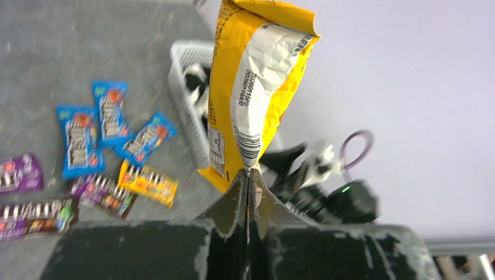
If this photo were printed and then turned round through a half circle, which side would the yellow candy bag near x=145, y=181 be on, right or left?
A: left B: right
=> B
Trimming one side off the image so that the yellow candy bag near x=145, y=181 is cut out, which side goes, the left or right?
A: left B: right
=> A
